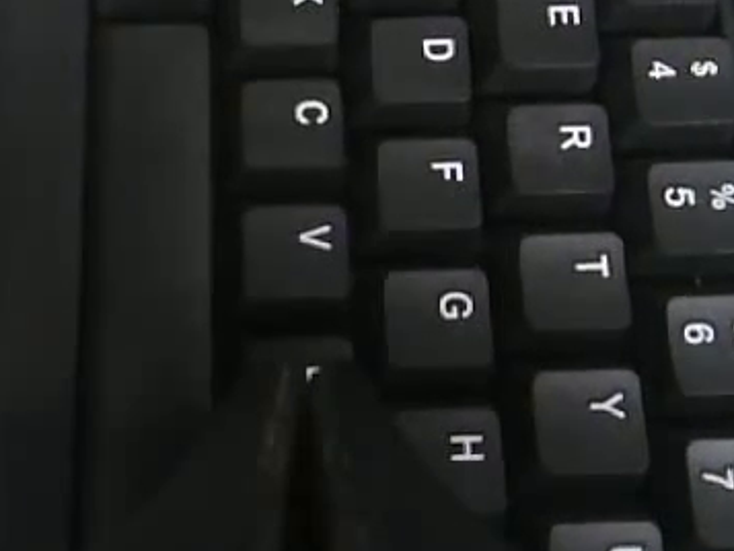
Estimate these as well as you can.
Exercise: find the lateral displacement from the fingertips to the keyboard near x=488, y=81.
right by 2.8 centimetres
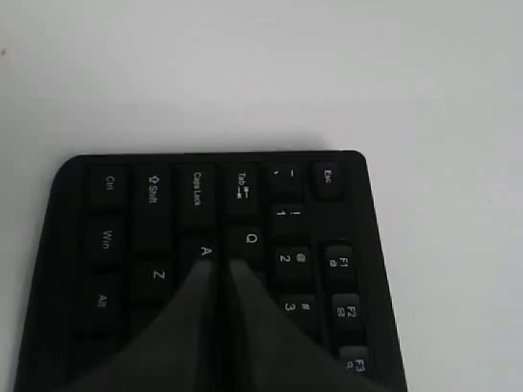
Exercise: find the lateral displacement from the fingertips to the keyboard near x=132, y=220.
left by 3.5 centimetres
